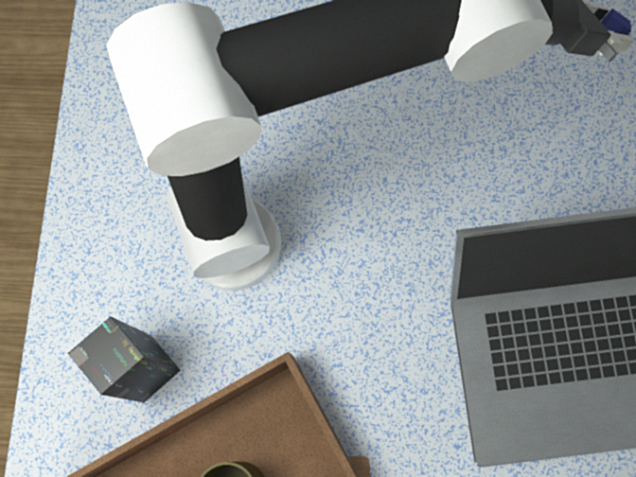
> Distance of the laptop at <587, 331> relative to the box at <123, 362>? Reply in plain English.
Just about 63.9 centimeters.
> Quick one: depth of the laptop at <587, 331>? Reply in plain English.
I'd estimate 118.1 centimeters.
> what is distance of the box at <123, 362> to the camera
Reply in plain English.
Somewhere near 105.2 centimeters.
> Depth reading at the surface at <106, 423>? Reply in plain English.
Roughly 122.1 centimeters.
> what is distance of the surface at <198, 448> to the camera
Reply in plain English.
Its depth is about 119.9 centimeters.
> How far is the surface at <590, 418> from where the picture was taken? Reply in plain English.
Around 115.2 centimeters.
> So how far away from us is the surface at <555, 94> in this picture? Reply in plain English.
The camera is 128.7 centimeters from the surface at <555, 94>.
> Tell which is farther away: the surface at <432, 86> or the surface at <550, 42>. Reply in plain English.
The surface at <432, 86> is more distant.
